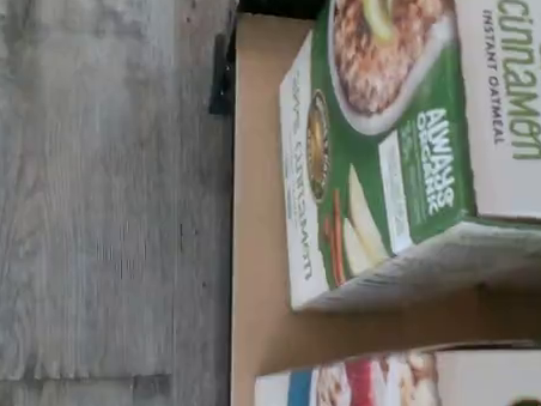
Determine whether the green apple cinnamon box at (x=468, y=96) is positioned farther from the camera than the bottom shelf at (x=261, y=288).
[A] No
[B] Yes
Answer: [A] No
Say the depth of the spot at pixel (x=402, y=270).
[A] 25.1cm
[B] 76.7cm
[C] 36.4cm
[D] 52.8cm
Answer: [A] 25.1cm
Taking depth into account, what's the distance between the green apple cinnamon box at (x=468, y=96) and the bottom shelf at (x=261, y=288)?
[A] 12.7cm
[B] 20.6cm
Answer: [B] 20.6cm
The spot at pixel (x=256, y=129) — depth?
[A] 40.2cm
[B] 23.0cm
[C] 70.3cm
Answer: [A] 40.2cm
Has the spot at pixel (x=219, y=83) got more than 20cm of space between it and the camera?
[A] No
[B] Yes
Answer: [B] Yes
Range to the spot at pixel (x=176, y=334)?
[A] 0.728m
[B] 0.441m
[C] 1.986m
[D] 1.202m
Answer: [B] 0.441m
